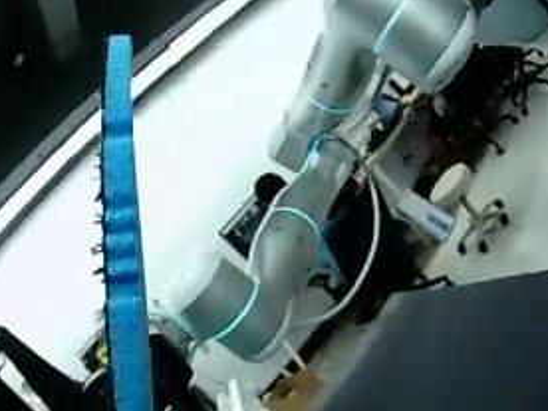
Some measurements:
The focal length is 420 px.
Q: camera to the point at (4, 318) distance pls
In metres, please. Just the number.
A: 2.69
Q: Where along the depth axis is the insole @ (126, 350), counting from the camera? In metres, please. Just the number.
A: 0.07
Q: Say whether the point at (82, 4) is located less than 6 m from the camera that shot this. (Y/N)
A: Y.
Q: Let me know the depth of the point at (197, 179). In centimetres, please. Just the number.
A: 344
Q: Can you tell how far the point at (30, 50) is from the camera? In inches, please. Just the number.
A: 110
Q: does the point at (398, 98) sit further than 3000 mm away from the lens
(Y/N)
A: Y.
